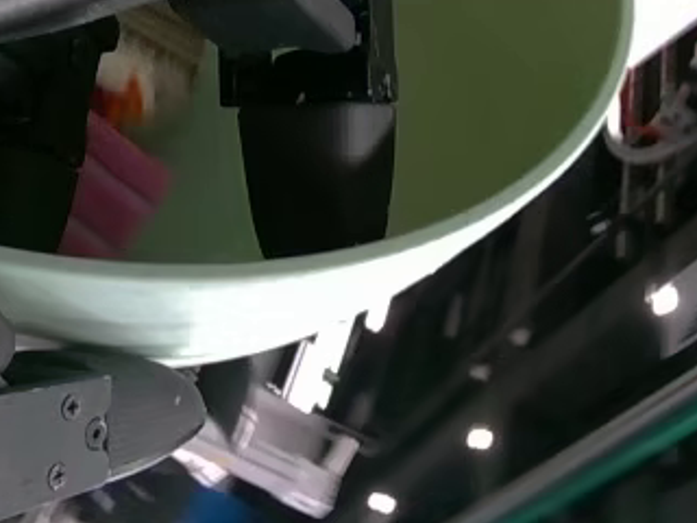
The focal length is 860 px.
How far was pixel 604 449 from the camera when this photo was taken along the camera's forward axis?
13.062 ft

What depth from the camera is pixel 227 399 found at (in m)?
2.19

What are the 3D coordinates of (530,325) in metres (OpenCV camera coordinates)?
(1.044, 0.362, 5.116)

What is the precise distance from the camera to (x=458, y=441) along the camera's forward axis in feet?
17.52

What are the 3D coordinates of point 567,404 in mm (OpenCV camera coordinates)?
(1118, 725, 4591)

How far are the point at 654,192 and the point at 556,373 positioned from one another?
1.09m

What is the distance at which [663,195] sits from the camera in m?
4.50

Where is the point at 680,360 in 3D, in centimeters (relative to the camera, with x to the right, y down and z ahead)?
(147.7, 43.4, 399.7)

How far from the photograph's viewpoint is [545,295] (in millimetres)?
5092

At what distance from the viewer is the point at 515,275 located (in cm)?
543.5

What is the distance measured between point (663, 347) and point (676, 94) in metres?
1.46

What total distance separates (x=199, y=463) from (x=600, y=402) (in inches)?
91.95

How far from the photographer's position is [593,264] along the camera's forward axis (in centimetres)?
482.0

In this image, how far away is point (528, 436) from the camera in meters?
4.78

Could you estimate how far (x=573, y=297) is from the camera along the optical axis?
4851 millimetres
